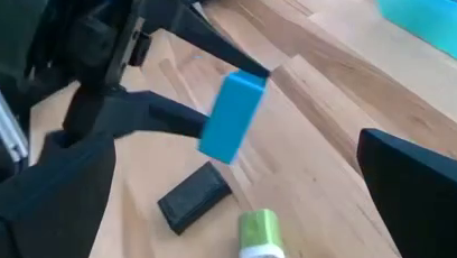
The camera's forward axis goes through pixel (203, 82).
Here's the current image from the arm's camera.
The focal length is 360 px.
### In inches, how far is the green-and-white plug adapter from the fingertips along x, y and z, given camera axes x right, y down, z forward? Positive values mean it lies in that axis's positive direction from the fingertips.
(1.0, 3.4, 6.2)

